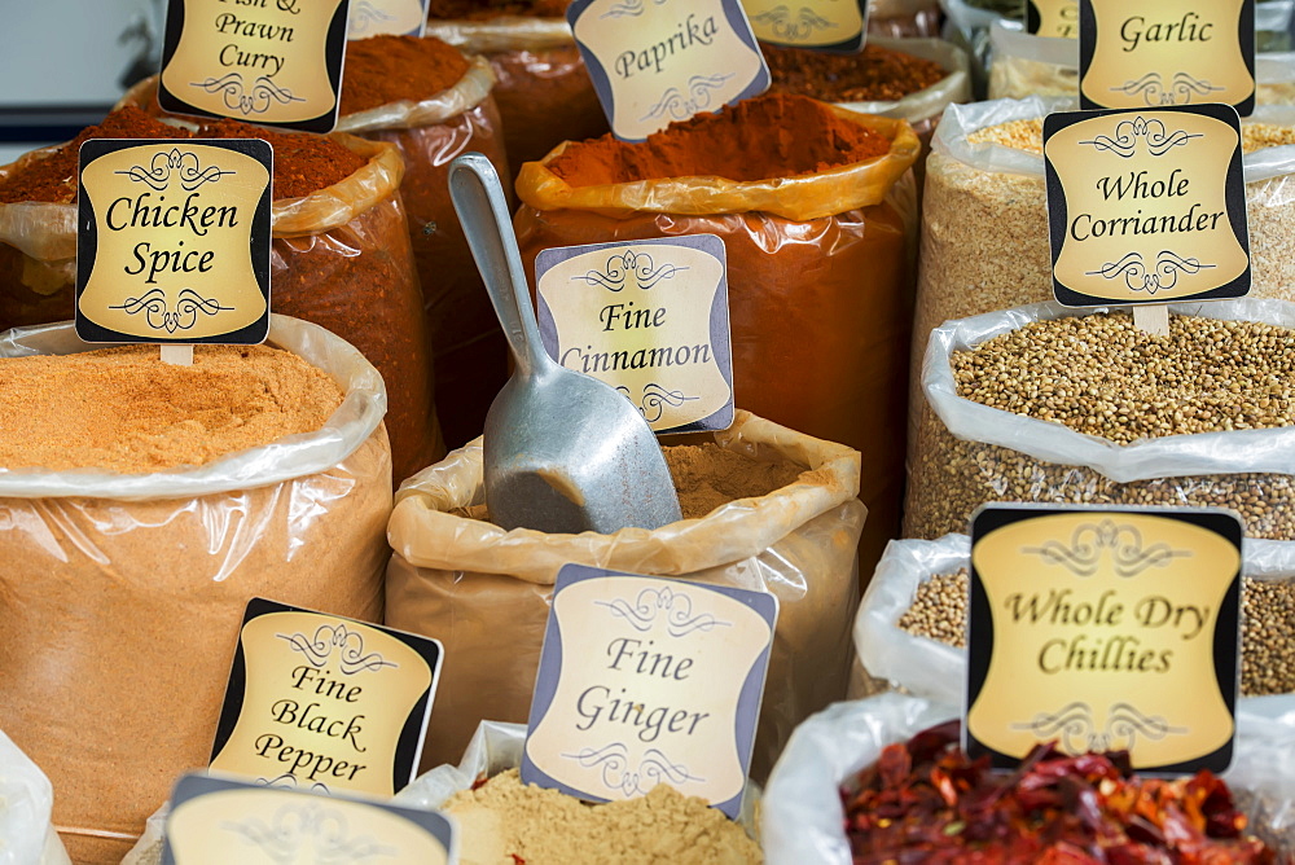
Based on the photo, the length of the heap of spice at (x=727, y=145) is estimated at 9.3 in.
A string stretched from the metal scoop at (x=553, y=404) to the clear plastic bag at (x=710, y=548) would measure 5.3 in.
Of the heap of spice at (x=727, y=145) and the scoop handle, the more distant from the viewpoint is the heap of spice.
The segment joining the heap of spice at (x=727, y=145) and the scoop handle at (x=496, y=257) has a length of 12.9 in.
